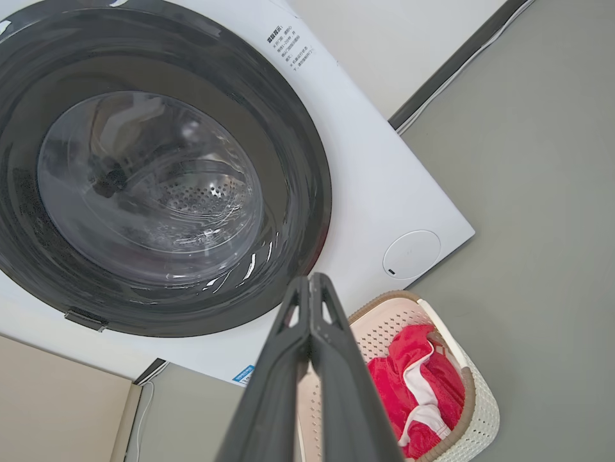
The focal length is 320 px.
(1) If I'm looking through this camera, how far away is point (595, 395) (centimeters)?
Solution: 34.4
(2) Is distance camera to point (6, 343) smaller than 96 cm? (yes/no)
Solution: No.
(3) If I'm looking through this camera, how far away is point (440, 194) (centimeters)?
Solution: 53.3
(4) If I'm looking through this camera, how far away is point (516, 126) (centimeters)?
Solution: 64.7
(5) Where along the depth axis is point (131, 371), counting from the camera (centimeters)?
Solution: 146.5
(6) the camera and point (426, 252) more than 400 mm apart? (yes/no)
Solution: Yes.
